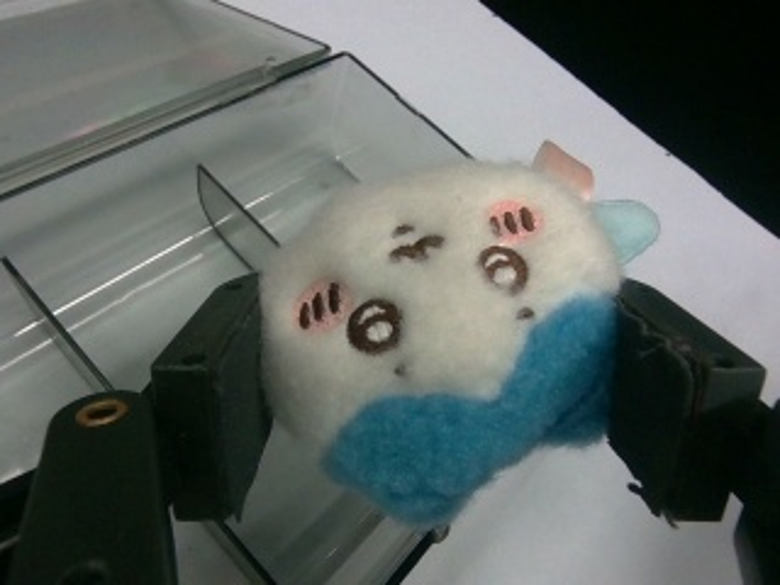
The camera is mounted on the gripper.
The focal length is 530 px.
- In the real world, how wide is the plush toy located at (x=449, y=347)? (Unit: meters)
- 0.053 meters
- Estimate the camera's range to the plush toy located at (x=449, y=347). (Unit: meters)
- 0.066 meters
